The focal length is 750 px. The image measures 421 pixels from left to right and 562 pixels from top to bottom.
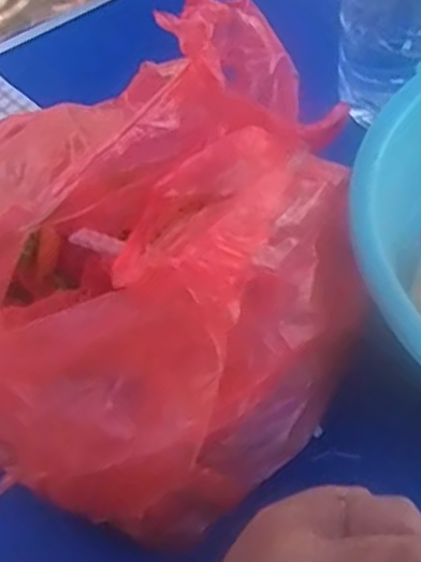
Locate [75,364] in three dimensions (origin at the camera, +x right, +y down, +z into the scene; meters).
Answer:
(-0.059, 0.036, 0.332)

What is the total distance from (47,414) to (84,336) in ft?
0.12

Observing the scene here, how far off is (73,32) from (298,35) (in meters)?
0.29

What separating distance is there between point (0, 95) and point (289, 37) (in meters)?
0.38

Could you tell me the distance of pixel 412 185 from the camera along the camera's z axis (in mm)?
447

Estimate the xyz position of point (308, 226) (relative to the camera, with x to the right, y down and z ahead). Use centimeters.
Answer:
(5.0, -2.9, 38.4)

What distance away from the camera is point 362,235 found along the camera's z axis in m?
0.37

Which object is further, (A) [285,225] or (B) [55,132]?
(B) [55,132]

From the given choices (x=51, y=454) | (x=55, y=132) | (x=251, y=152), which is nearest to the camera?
(x=51, y=454)

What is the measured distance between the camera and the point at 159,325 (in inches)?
13.15

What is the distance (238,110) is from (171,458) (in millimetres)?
194

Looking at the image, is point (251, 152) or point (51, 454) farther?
point (251, 152)

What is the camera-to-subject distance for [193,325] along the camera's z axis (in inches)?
13.09

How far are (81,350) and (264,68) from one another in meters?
0.21

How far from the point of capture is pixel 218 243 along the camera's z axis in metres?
0.31

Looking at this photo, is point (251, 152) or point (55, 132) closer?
point (251, 152)

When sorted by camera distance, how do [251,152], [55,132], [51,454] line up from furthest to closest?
[55,132], [251,152], [51,454]

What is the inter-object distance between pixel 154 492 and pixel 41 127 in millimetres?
254

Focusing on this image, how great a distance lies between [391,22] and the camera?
536 mm

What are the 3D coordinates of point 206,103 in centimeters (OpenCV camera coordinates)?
(-0.2, -10.0, 41.2)

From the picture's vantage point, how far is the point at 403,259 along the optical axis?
1.359 feet

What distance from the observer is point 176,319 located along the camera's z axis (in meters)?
0.33

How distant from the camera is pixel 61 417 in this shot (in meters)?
0.33
